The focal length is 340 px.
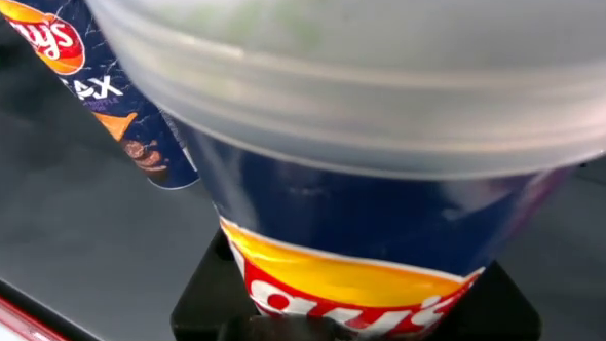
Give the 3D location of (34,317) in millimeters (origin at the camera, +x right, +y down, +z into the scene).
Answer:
(-201, 110, 252)

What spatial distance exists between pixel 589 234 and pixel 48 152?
0.503 meters

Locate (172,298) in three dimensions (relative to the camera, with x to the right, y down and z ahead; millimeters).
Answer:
(-98, 95, 251)

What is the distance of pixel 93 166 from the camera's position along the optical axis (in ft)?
1.078

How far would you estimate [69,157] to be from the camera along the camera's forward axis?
337 millimetres

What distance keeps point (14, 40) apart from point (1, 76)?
73 millimetres

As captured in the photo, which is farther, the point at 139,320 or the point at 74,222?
the point at 74,222

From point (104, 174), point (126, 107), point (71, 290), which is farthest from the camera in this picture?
point (104, 174)

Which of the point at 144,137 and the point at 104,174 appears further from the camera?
the point at 104,174

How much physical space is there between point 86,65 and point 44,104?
0.872 feet

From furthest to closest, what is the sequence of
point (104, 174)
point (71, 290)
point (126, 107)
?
point (104, 174) → point (71, 290) → point (126, 107)

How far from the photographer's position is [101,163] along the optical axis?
0.331m

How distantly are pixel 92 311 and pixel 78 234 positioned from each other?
0.237 feet

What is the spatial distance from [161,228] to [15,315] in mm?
119

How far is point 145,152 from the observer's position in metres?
0.252

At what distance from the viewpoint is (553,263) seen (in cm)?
25.7

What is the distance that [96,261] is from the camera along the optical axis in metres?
0.272

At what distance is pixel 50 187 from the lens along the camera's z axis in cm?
31.8

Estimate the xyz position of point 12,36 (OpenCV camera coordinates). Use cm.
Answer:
(-39.6, -18.3, 46.1)

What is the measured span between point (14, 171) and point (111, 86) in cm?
21.9

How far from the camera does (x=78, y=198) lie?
308 mm

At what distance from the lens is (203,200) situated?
298 mm

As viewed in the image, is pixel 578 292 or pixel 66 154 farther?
pixel 66 154
